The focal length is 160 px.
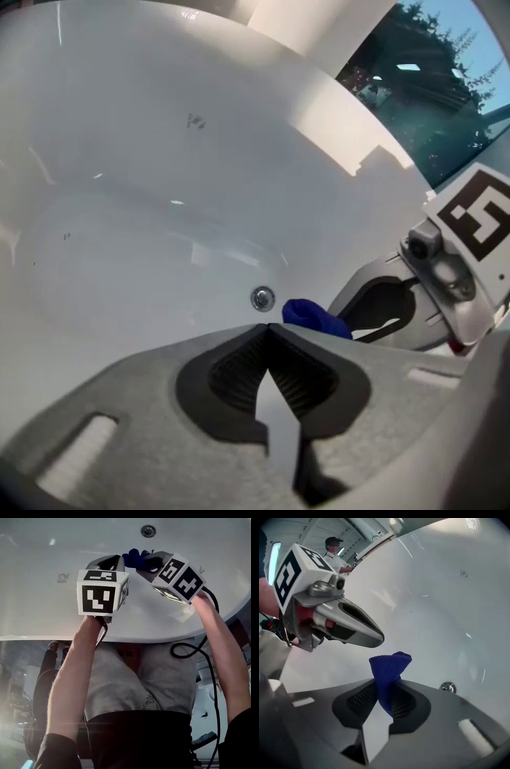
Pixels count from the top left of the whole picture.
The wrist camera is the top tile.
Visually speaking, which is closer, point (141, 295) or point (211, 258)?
point (141, 295)

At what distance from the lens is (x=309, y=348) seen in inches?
2.78

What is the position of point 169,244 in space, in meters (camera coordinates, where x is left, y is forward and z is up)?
(0.211, 0.368, 0.026)

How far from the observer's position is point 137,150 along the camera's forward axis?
0.290 m

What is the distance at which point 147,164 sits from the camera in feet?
1.043

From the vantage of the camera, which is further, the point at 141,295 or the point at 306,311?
the point at 141,295

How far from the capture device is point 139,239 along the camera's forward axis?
341 mm

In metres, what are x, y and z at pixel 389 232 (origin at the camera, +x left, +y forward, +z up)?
(-0.310, 0.289, 0.051)

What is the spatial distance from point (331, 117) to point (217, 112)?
22.2 cm

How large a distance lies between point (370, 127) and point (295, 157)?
6.81 inches

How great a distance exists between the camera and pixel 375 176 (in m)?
0.268

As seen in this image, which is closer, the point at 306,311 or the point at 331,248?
the point at 306,311

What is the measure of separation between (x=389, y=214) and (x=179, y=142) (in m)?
0.498

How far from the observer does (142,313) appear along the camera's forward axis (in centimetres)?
29.2

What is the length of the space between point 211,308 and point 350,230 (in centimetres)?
38.5

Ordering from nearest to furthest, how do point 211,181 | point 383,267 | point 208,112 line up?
1. point 383,267
2. point 208,112
3. point 211,181

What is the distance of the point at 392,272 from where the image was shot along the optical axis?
0.357 feet

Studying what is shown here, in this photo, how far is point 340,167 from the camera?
286 mm

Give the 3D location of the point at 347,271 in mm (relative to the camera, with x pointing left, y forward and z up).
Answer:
(-231, 354, -42)

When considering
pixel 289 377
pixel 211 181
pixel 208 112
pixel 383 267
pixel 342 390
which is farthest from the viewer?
pixel 211 181

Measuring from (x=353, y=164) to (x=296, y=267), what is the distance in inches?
11.82

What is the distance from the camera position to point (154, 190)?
362 mm

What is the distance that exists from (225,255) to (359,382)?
396 mm
